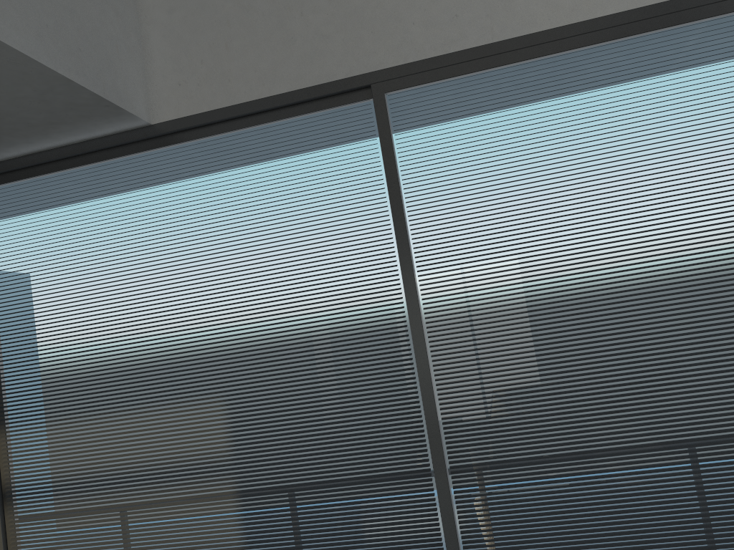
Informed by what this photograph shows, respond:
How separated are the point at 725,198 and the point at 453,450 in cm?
135

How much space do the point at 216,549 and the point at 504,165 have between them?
1.92m

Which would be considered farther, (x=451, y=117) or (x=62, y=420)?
(x=62, y=420)

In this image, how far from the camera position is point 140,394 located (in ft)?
8.82

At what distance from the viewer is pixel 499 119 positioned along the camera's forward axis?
2.46 m

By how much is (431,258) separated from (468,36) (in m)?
0.89

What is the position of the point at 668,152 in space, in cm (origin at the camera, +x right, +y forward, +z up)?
(110, 232, 45)

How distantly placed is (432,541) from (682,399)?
1046mm

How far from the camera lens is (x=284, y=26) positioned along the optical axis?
8.74 feet

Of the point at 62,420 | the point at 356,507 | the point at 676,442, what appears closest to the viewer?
the point at 676,442

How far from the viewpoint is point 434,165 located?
2496 millimetres

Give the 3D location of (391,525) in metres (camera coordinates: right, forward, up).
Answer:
(0.09, 2.43, -0.96)

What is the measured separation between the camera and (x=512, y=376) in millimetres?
2384

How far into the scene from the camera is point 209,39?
8.96 feet

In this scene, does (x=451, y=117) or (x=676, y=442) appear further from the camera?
(x=451, y=117)

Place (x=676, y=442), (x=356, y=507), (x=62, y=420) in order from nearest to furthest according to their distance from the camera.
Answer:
(x=676, y=442), (x=356, y=507), (x=62, y=420)

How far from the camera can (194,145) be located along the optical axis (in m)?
2.74

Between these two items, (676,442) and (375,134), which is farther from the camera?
(375,134)

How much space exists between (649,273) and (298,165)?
4.66 ft

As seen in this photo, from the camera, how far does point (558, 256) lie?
7.79 feet

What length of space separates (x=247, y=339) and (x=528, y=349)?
1129 mm

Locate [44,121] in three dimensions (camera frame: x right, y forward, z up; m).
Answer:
(-1.30, 2.56, 0.62)

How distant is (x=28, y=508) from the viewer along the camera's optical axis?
9.16ft
